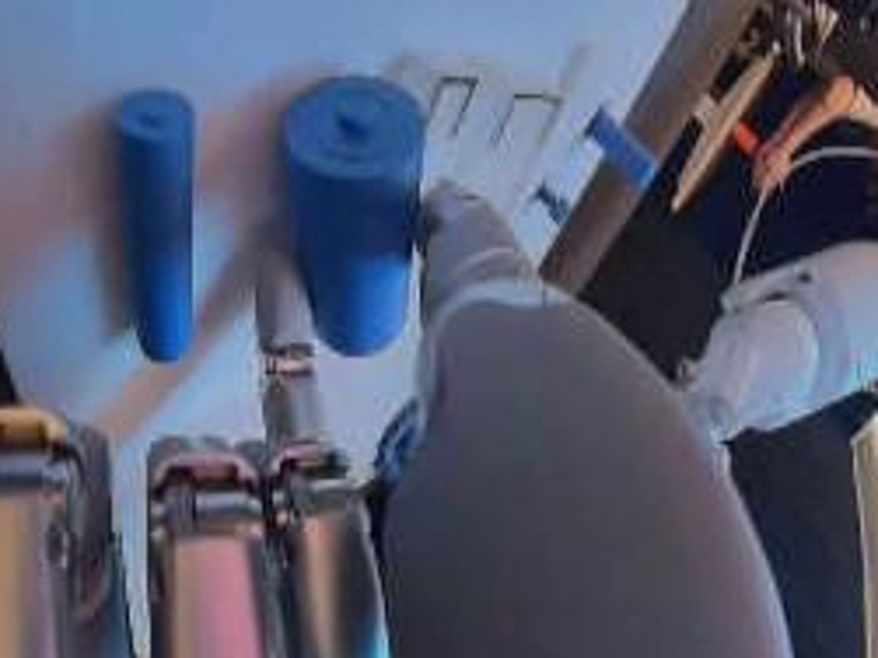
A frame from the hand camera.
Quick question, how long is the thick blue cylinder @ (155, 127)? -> About 4.7 cm, I think.
